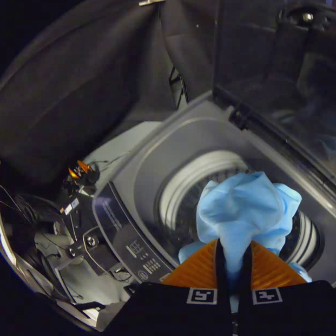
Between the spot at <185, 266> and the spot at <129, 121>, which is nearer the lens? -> spot at <185, 266>
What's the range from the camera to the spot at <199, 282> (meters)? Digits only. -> 0.076
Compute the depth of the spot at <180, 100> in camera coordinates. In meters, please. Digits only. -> 0.606
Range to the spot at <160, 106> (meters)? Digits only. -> 0.681
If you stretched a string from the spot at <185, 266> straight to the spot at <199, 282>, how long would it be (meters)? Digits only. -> 0.019
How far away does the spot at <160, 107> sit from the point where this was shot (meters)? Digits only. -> 0.688
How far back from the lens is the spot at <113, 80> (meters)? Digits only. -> 0.661
